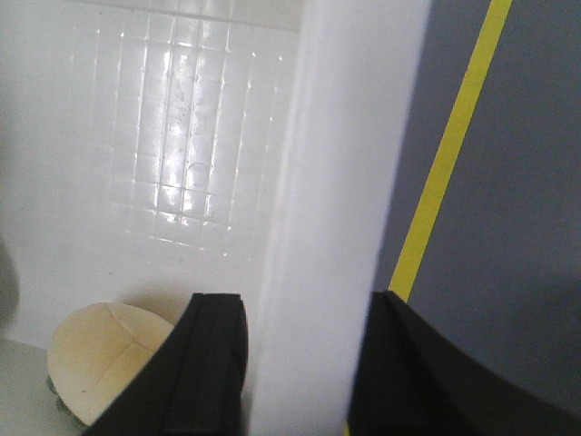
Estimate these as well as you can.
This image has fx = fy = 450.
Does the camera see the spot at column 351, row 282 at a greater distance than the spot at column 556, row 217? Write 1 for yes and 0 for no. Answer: 0
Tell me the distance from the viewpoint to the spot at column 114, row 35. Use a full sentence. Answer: The camera is separated from the spot at column 114, row 35 by 0.284 metres.
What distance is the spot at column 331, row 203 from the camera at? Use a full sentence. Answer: Along the camera's viewing axis, the spot at column 331, row 203 is 0.082 metres out.
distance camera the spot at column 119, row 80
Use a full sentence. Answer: Relative to the camera, the spot at column 119, row 80 sits at a depth of 0.289 metres.
